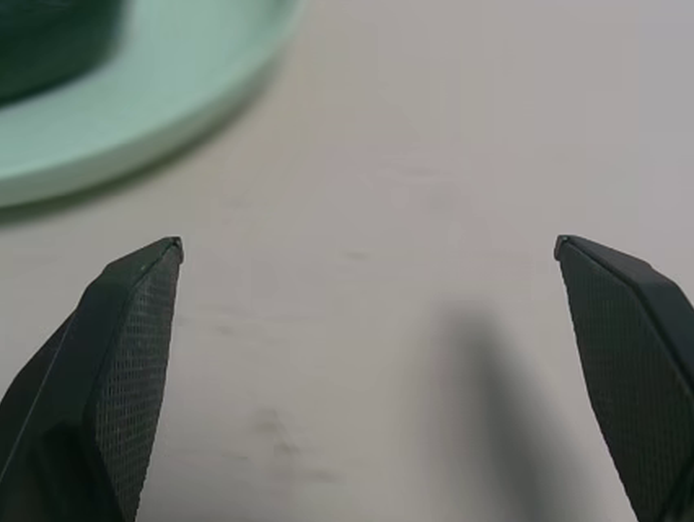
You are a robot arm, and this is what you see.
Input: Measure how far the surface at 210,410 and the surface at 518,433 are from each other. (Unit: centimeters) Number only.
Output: 6.5
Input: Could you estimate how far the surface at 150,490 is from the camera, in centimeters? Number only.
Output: 12.9
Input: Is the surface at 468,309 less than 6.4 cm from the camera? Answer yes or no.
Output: No.
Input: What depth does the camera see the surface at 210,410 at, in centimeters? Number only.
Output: 14.0
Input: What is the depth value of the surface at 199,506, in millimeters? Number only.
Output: 127
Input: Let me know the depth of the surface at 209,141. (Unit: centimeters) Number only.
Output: 19.5
